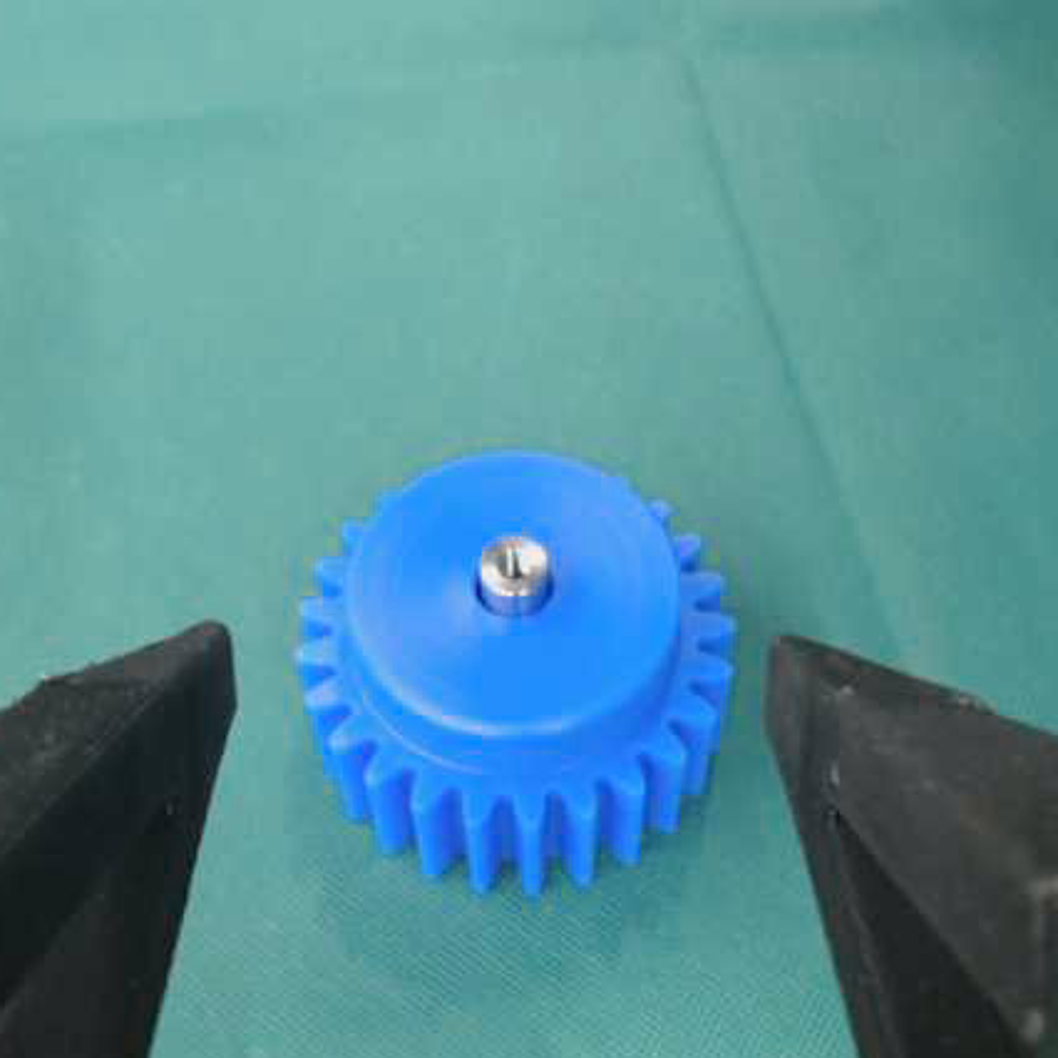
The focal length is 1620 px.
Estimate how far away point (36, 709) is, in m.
0.123
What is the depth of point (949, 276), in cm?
37.7
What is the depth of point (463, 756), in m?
0.273
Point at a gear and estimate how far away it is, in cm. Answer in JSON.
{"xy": [512, 656], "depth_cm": 27.3}
